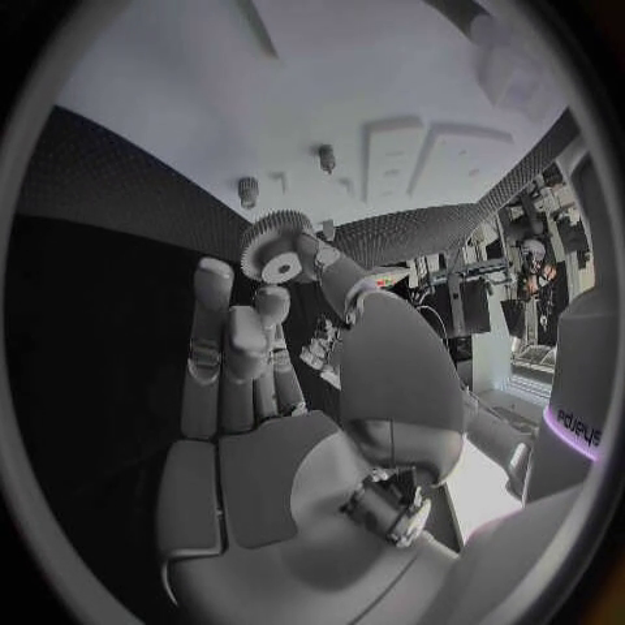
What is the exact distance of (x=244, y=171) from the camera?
0.140 metres

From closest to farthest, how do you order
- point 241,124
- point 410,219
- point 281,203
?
point 241,124 → point 281,203 → point 410,219

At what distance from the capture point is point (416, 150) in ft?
0.405

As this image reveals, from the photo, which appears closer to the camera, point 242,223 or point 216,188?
point 216,188

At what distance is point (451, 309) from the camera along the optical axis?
0.948 metres

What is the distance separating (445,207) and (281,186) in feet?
0.954

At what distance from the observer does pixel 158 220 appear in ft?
0.533

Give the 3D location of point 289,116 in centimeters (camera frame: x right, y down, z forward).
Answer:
(-1.3, -11.5, 9.8)

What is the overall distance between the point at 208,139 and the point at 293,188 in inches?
3.99

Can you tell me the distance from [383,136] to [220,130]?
13.0cm

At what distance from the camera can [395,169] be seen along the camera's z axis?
0.499 feet

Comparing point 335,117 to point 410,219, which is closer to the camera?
point 335,117

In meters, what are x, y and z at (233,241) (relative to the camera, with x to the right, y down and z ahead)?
(-0.129, -0.099, 0.281)

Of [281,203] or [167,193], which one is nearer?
[167,193]

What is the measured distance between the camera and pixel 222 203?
182 millimetres

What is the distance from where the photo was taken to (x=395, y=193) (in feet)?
0.647

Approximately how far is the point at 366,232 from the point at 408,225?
9.4 centimetres

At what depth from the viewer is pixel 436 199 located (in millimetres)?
209

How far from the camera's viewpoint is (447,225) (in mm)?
314

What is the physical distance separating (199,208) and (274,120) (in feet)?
0.435

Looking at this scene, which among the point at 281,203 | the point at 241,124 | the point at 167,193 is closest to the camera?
the point at 241,124

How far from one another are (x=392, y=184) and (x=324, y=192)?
84mm

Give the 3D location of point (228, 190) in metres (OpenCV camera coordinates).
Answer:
(-0.084, -0.103, 0.158)
